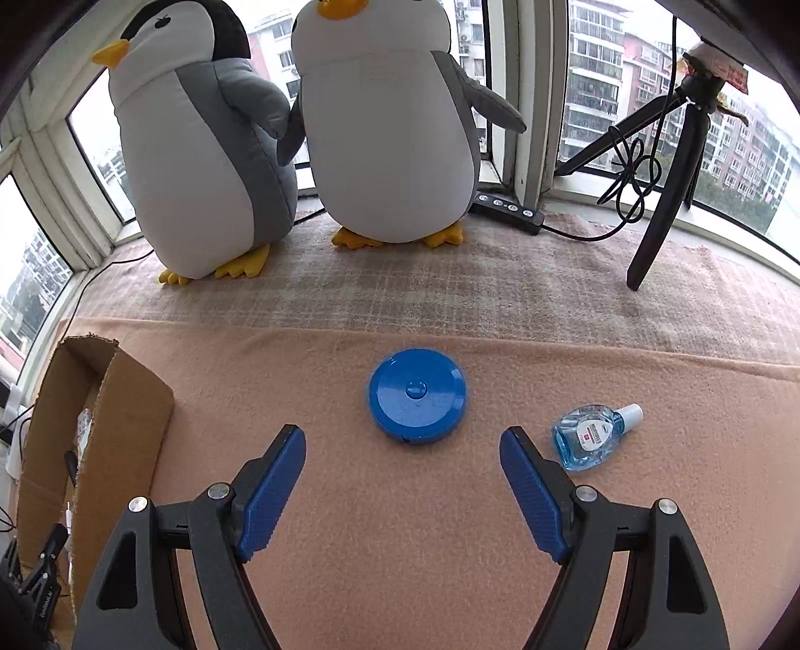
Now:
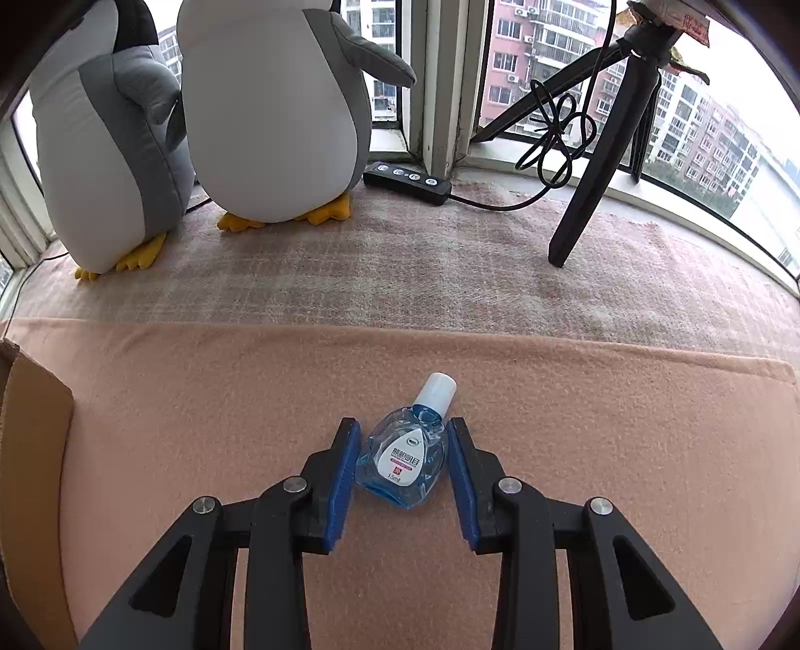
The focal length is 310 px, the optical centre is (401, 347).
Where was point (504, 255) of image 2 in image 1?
[593, 280]
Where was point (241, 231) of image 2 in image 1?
[357, 248]
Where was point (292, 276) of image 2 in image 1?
[422, 292]
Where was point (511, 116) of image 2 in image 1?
[590, 153]
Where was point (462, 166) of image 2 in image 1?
[546, 197]
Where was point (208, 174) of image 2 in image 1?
[330, 192]
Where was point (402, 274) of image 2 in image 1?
[518, 295]
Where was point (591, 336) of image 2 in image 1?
[663, 348]
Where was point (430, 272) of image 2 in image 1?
[541, 294]
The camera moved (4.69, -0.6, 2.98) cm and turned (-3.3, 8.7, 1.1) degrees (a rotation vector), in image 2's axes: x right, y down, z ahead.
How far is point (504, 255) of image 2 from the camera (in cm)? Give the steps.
Same point in image 1: (593, 280)
Lens distortion: too large to triangulate
Depth ≈ 18.2 cm
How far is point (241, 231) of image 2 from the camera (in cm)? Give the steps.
Same point in image 1: (357, 248)
Lens distortion: too large to triangulate
Depth ≈ 19.7 cm
